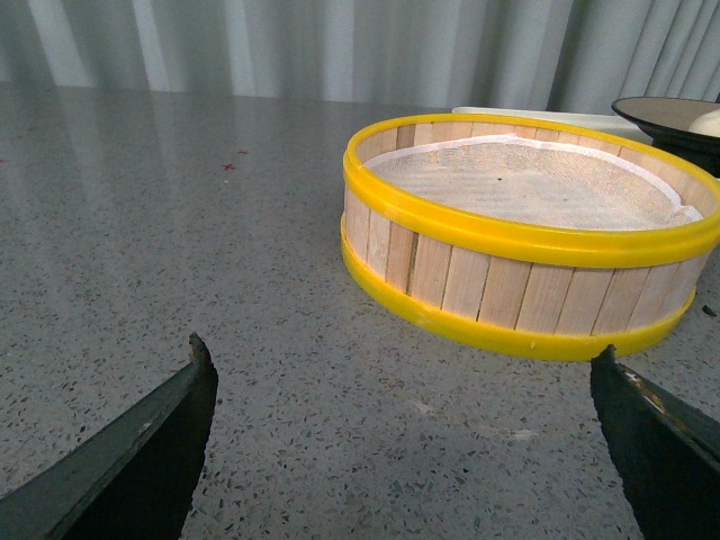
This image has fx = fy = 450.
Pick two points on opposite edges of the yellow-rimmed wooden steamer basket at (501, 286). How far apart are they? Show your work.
Real span ≈ 18.1 cm
Edges: (345, 207), (702, 267)
Span in pixels = √((702 - 345)² + (267 - 207)²) = 362 px
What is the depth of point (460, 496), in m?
0.153
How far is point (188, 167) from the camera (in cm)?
42.5
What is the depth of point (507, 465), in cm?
16.4
